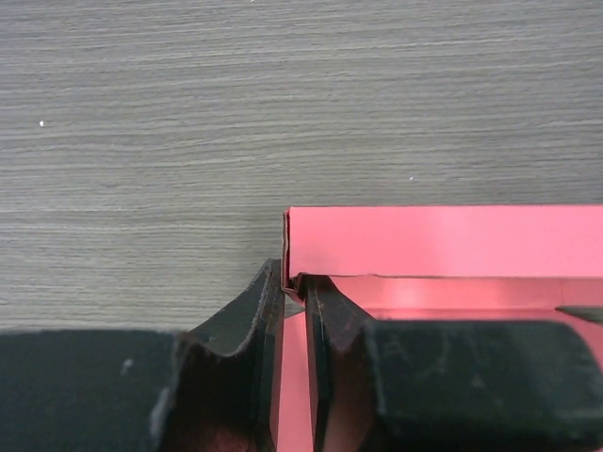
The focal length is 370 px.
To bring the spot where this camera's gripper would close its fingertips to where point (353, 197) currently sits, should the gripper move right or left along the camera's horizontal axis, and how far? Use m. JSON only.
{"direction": "right", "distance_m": 0.030}

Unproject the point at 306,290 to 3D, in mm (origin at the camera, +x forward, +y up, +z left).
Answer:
(116, -20, -1)

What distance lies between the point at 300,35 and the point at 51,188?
0.555 feet

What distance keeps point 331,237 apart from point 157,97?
0.160m

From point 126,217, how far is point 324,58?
14.3cm

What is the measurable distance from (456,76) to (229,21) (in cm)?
13.7

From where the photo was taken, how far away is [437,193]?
19.1 cm

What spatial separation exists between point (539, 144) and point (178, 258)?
0.654 ft

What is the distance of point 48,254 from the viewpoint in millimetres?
203

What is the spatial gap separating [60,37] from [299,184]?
180 millimetres

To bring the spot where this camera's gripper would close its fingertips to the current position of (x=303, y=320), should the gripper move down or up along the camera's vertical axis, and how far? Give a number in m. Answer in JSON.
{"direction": "down", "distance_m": 0.029}

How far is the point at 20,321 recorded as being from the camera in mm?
197

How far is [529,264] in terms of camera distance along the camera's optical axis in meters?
0.108

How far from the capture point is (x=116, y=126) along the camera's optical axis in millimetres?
214

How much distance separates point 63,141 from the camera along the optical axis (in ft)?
0.705

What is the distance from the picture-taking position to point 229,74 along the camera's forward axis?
214 millimetres

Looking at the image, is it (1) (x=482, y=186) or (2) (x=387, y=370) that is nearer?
(2) (x=387, y=370)

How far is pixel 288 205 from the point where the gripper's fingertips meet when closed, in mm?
56

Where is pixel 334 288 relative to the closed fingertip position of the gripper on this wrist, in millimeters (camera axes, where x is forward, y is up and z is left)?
(-36, 0, -13)

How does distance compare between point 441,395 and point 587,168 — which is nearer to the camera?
point 441,395

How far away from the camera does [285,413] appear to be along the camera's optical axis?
17.7 centimetres

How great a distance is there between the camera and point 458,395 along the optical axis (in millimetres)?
31

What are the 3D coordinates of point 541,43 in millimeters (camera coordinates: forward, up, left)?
(203, 102, -132)

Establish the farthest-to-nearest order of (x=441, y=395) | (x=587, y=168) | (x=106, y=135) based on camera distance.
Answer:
(x=106, y=135) > (x=587, y=168) > (x=441, y=395)

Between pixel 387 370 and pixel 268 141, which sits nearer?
pixel 387 370

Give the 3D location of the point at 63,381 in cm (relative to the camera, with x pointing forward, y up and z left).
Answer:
(3.1, -1.3, 2.0)

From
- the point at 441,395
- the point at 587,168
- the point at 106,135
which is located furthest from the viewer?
the point at 106,135
